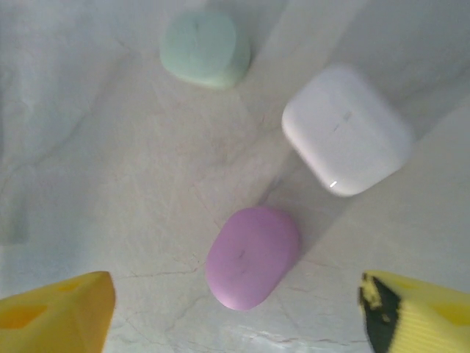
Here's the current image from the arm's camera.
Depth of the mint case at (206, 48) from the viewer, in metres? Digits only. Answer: 0.167
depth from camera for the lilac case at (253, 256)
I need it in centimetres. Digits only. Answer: 15.0
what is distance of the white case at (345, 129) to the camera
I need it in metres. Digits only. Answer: 0.131
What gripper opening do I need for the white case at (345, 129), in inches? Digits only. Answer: 2.3
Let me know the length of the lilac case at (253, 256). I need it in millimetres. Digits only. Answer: 60
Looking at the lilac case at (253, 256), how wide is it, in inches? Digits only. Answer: 1.6
